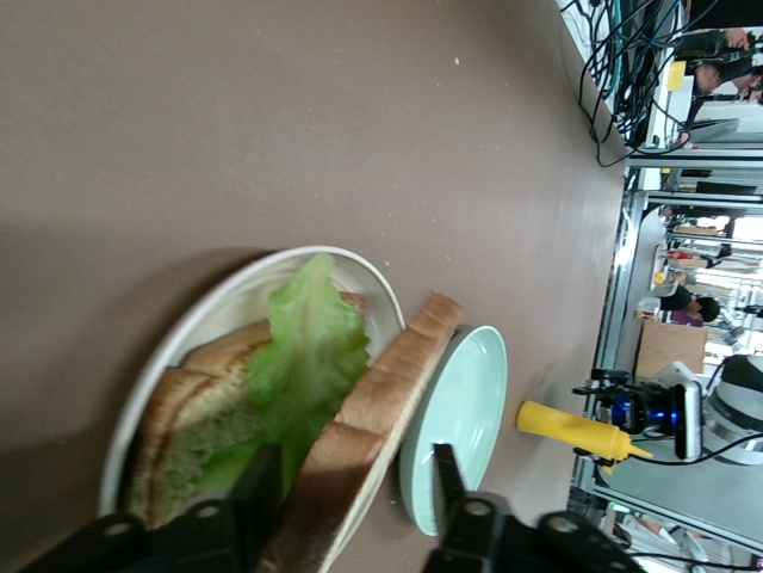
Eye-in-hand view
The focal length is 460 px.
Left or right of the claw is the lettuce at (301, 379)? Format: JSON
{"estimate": "left"}
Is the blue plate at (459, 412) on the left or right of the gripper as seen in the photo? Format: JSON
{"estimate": "right"}
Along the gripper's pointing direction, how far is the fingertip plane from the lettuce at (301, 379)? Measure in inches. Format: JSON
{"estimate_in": 2.0}
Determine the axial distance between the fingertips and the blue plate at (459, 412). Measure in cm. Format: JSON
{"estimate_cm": 31.7}
